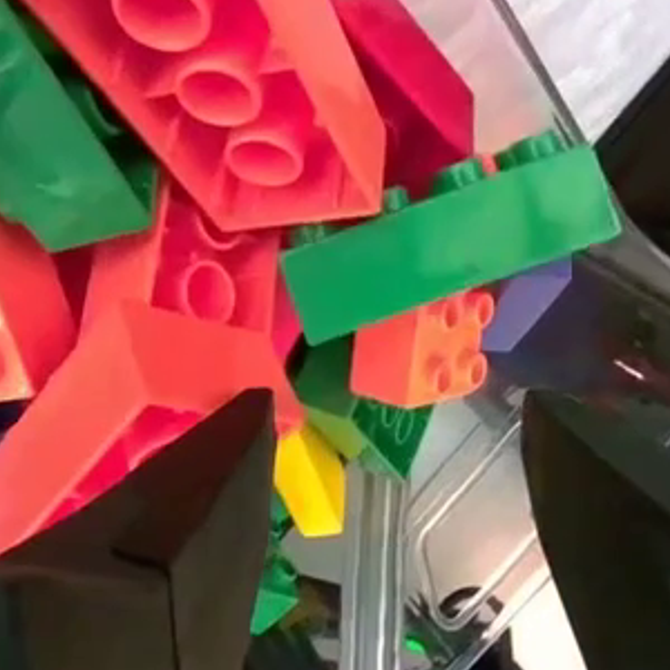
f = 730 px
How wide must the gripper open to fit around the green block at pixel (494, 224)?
approx. 0.8 inches
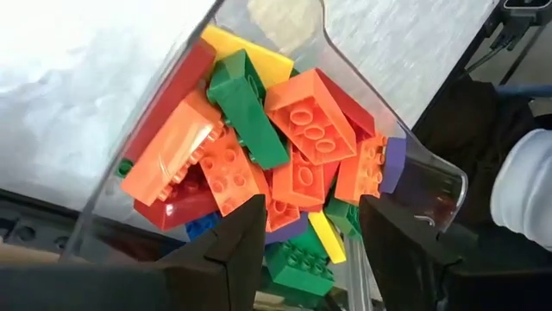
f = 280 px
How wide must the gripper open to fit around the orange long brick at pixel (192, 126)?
approx. 0.9 inches
